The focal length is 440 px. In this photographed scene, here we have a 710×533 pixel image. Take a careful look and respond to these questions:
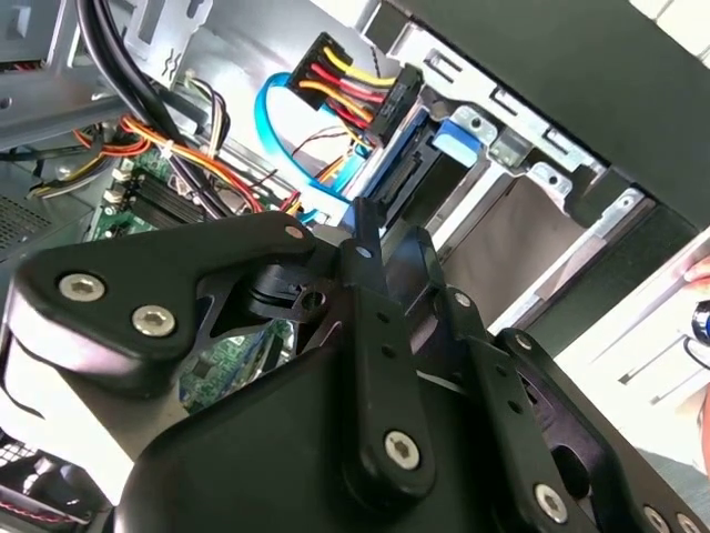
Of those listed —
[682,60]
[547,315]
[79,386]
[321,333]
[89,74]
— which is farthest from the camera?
[89,74]

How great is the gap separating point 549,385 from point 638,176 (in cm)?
8.1

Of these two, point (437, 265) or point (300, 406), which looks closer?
point (300, 406)

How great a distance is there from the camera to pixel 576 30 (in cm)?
12.5

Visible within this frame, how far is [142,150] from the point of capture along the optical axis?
0.291 m

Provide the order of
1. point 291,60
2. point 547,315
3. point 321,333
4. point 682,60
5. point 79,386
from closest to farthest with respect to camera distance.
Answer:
1. point 79,386
2. point 321,333
3. point 682,60
4. point 547,315
5. point 291,60

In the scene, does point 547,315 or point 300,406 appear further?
point 547,315

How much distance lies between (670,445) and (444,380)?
458 mm

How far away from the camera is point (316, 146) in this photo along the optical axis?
1.058 feet

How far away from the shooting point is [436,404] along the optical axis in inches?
3.42

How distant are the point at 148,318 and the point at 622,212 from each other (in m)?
0.154

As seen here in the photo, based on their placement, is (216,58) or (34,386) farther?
(216,58)

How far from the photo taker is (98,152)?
0.919ft

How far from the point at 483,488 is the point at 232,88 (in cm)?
30.7

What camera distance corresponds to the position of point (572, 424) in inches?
3.82

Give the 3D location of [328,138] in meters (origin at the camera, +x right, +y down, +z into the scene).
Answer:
(-0.018, -0.091, 0.318)

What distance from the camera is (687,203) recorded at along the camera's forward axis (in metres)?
0.143

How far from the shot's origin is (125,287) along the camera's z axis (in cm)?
7.3

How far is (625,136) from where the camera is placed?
136 millimetres

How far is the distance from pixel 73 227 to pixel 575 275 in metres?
0.352

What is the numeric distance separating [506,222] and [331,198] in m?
0.155

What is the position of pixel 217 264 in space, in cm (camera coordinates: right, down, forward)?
(-2.7, 0.0, 8.8)

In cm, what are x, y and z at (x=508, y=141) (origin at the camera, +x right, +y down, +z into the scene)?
(5.6, -4.4, 15.7)
